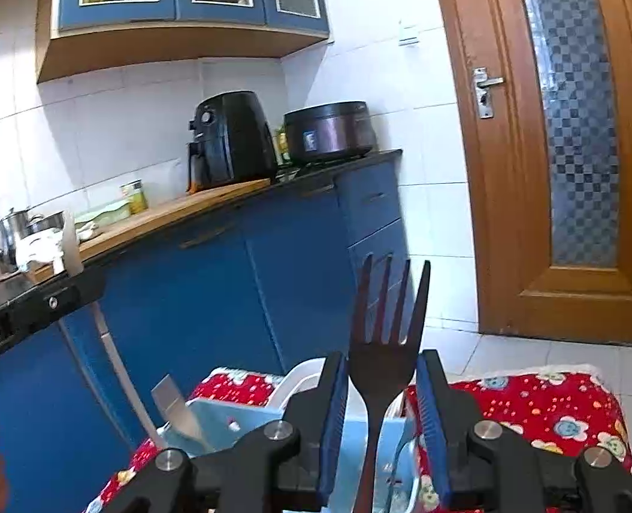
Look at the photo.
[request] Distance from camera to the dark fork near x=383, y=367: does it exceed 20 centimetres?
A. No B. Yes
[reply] A
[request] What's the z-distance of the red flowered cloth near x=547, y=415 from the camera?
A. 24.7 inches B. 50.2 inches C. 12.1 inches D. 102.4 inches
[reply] C
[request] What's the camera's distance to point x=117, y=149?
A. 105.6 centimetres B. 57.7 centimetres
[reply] A
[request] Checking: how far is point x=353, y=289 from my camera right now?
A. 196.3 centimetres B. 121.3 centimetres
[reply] B
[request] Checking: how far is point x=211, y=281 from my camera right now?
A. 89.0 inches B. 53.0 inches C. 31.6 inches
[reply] C
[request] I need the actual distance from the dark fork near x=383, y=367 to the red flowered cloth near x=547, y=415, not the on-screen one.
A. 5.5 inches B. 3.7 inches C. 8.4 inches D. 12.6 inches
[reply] D
